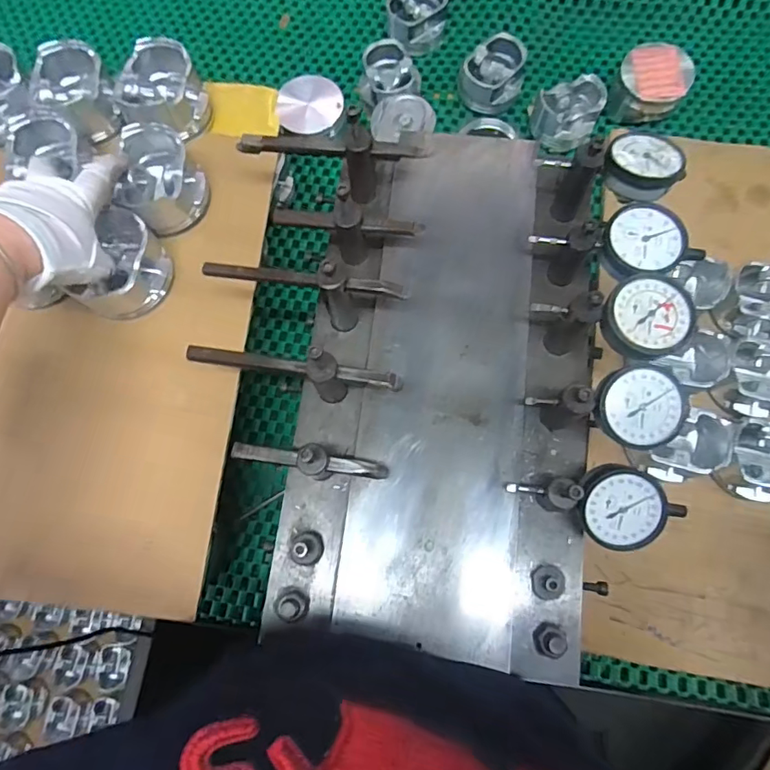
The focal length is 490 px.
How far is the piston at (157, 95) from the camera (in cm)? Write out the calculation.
Edges: (181, 43), (181, 139)
True size ≈ 9.1 cm
Apparent size = 139 - 43 = 96 px
Distance = focal length · true size / apparent size = 490 · 9.1 / 96 = 46.4 cm
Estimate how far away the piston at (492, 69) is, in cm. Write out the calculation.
Edges: (497, 33), (497, 115)
True size ≈ 10.0 cm
Apparent size = 115 - 33 = 82 px
Distance = focal length · true size / apparent size = 490 · 10.0 / 82 = 59.8 cm
